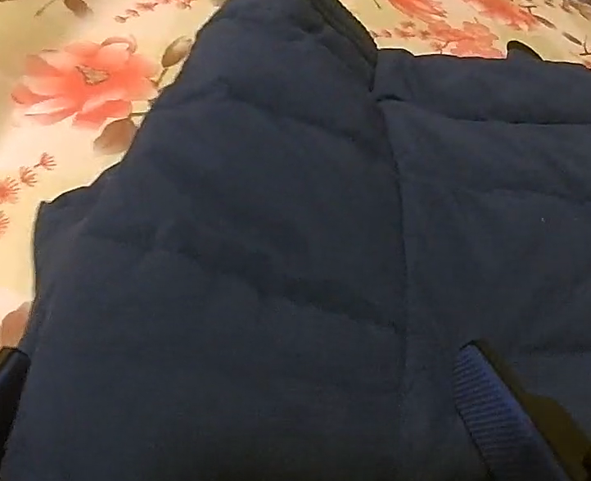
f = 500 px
The navy jacket @ x=448, y=245 lies at roughly 129 mm from the camera.
Relative to the camera, pixel x=184, y=223 sits at a depth of 114 mm.
The photo places pixel x=178, y=6 at a depth of 288 mm.
The range from the camera to pixel x=250, y=37 is 160 mm.
How much farther pixel x=19, y=134 is than pixel x=318, y=262 from the camera: 81 mm.
Depth-wise, pixel x=453, y=38 exceeds pixel x=53, y=204 by 158 mm.
The segment joining pixel x=318, y=262 and the navy jacket @ x=448, y=245 has a length of 37 mm.
As the crow flies, pixel x=250, y=37 to pixel x=53, y=204 is 89 mm.
